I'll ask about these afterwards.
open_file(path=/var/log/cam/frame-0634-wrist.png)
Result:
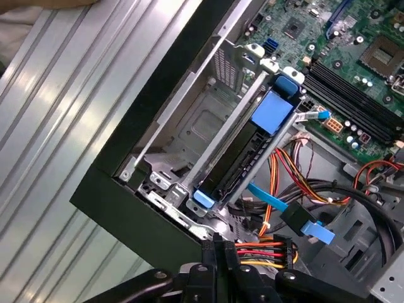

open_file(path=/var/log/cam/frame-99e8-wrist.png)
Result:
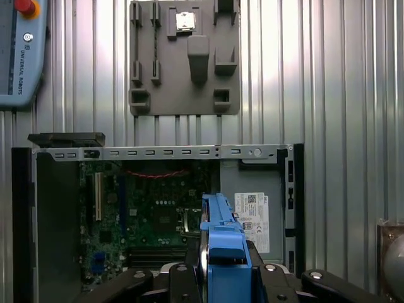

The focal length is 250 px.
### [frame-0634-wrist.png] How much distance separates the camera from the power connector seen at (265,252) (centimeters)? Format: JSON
{"result_cm": 16.7}

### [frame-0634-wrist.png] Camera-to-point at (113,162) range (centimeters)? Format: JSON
{"result_cm": 18.3}

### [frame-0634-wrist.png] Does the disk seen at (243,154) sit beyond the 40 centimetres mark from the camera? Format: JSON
{"result": false}

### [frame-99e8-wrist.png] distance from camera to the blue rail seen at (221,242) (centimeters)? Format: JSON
{"result_cm": 12.4}

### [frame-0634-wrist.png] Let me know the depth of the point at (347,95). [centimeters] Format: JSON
{"result_cm": 30.9}

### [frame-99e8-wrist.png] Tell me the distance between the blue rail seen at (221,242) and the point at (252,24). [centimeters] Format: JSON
{"result_cm": 47.3}

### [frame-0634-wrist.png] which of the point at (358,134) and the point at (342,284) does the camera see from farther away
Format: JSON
{"result": "point at (358,134)"}

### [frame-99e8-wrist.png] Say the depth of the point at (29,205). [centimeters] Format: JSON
{"result_cm": 30.9}

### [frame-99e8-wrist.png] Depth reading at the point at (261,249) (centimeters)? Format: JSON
{"result_cm": 31.7}

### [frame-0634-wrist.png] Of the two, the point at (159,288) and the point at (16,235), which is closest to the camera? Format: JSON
{"result": "point at (159,288)"}

